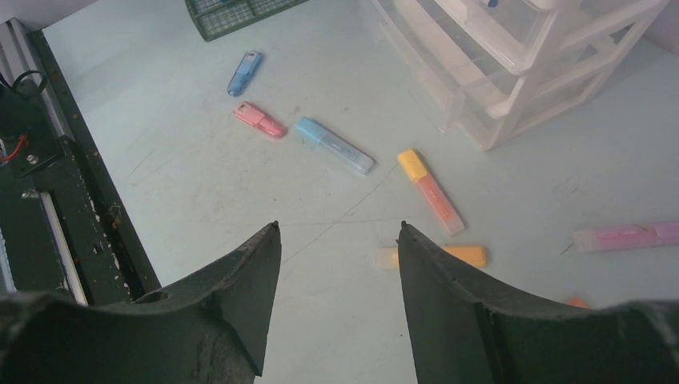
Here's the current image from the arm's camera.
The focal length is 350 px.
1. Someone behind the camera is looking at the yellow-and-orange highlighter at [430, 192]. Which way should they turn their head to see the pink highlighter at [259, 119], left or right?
Left.
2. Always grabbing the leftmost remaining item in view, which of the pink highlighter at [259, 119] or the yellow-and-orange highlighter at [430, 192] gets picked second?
The yellow-and-orange highlighter.
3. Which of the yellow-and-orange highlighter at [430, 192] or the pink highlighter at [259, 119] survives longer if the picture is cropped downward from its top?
The yellow-and-orange highlighter.
